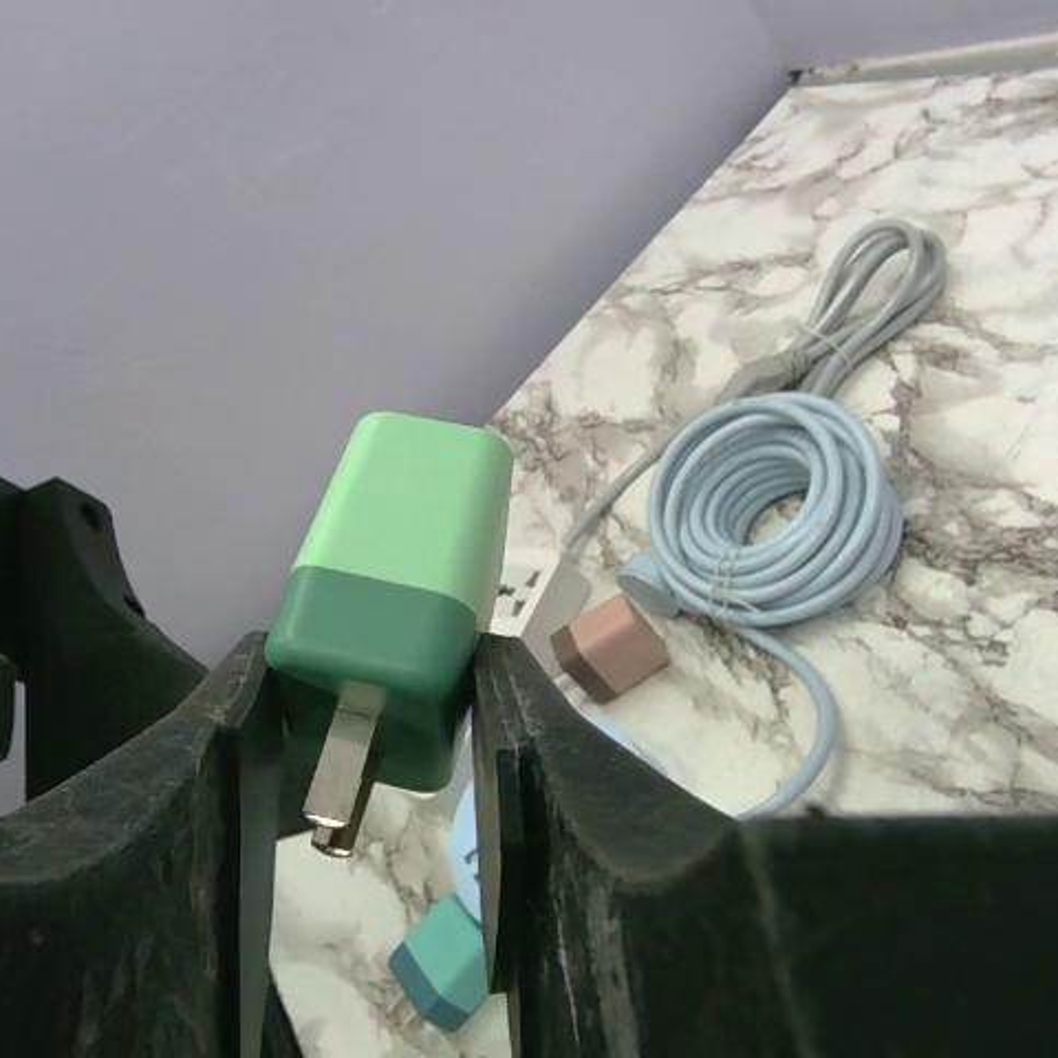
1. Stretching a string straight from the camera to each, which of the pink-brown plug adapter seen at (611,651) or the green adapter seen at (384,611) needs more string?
the pink-brown plug adapter
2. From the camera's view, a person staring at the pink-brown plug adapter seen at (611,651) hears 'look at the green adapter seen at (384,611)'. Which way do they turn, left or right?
left
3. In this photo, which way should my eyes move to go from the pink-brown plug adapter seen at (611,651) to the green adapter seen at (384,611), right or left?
left
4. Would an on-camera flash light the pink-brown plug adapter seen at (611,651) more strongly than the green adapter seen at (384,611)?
no
